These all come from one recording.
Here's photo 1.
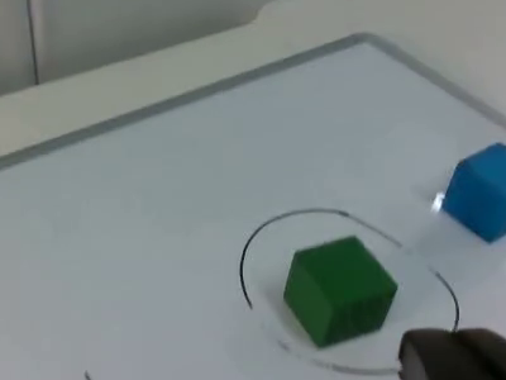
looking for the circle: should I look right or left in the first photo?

right

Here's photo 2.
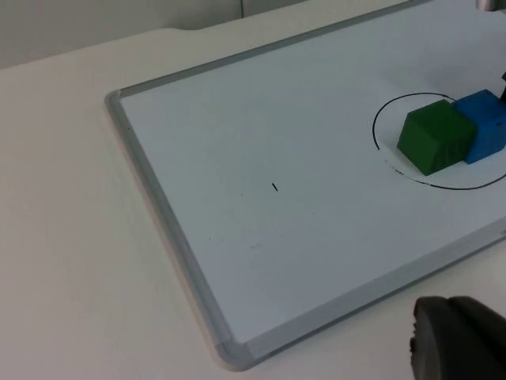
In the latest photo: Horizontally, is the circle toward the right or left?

right

